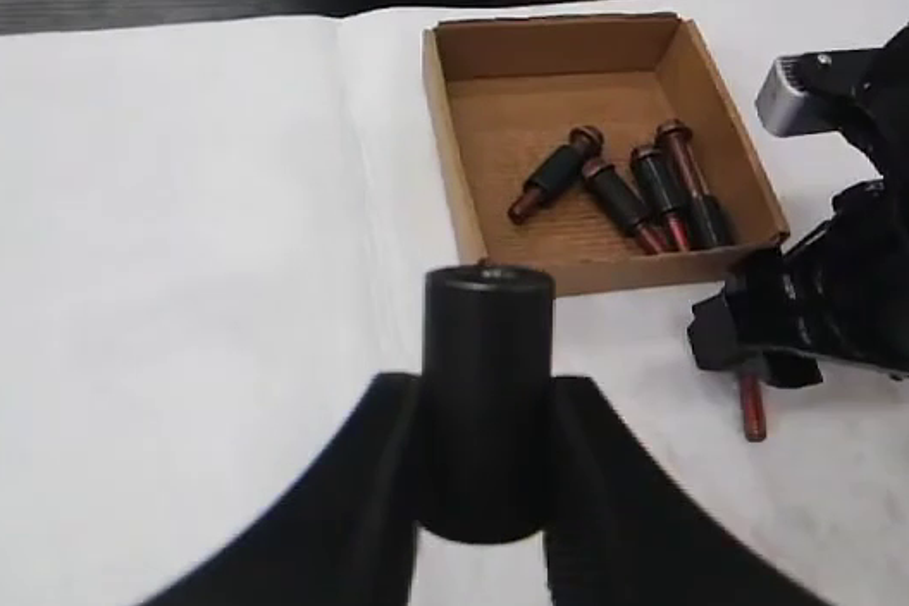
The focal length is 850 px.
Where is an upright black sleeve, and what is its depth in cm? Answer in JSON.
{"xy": [489, 348], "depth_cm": 10.9}
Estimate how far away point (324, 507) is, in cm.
8.1
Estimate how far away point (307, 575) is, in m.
0.069
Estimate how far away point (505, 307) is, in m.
0.109
